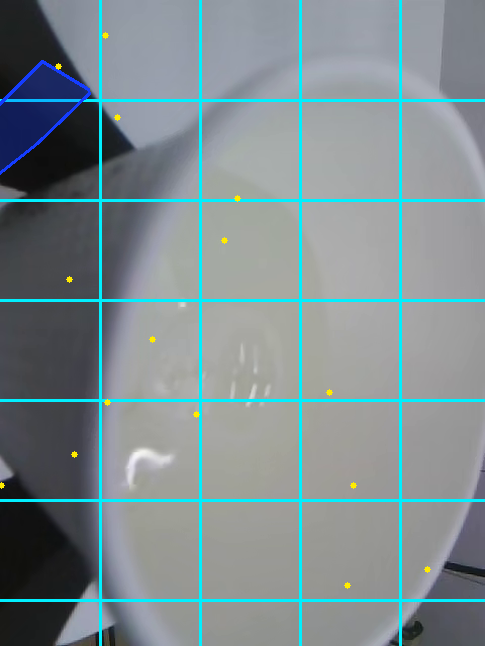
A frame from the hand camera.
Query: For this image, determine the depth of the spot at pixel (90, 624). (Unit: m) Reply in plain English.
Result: Estimated at 0.23 m.
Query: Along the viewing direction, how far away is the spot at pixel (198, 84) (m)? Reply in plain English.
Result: That's 0.27 m.
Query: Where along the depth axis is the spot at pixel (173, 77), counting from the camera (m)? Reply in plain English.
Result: Its depth is about 0.25 m.
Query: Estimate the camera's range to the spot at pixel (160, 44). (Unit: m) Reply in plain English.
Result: Close to 0.25 m.
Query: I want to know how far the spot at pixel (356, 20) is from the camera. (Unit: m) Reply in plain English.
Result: Roughly 0.40 m from the viewpoint.
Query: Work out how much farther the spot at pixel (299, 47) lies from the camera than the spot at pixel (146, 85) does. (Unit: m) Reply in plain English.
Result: The spot at pixel (299, 47) is farther by 0.10 m.
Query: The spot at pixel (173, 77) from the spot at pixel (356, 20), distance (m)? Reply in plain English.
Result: 0.22 m or so.
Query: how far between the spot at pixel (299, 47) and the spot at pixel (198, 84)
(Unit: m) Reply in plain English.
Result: The distance is about 0.11 m.
